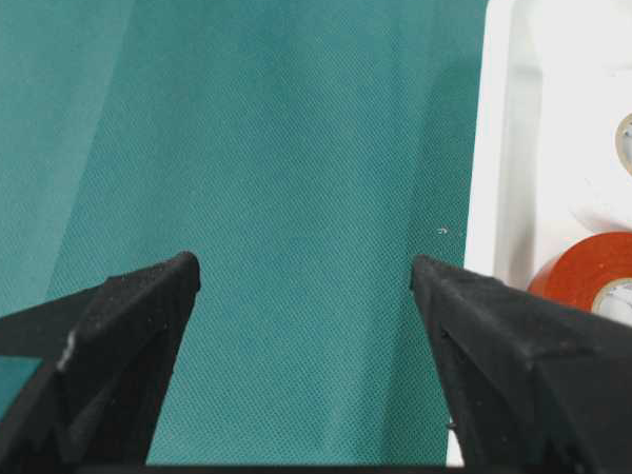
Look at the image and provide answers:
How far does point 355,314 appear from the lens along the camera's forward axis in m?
0.264

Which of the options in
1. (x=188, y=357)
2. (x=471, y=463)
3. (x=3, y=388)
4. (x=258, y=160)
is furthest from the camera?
(x=258, y=160)

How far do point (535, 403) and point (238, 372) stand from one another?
17.3cm

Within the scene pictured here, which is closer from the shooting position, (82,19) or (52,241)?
(52,241)

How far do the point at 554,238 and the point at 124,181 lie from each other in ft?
0.579

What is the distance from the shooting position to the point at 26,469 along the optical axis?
3.11 inches

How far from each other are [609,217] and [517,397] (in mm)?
198

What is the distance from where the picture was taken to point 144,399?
0.123m

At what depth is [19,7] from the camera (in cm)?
28.8

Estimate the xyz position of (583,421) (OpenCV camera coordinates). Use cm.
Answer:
(3.1, 2.1, 7.9)

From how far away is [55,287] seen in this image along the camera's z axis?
0.253 m

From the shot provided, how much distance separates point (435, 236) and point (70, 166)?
0.485 ft

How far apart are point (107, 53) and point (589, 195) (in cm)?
20.6

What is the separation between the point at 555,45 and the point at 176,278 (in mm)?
231

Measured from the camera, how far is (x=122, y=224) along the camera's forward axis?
26.4 cm

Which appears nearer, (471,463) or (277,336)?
(471,463)

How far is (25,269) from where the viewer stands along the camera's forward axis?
25.3 cm

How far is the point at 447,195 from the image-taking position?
28.5 cm

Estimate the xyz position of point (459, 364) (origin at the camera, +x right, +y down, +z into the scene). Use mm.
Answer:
(27, 24, 129)

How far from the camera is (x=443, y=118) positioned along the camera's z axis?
0.297 meters

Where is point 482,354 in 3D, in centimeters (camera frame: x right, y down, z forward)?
(2.7, 1.9, 11.1)

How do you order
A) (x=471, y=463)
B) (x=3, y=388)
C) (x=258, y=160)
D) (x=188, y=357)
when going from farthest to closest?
(x=258, y=160), (x=188, y=357), (x=471, y=463), (x=3, y=388)
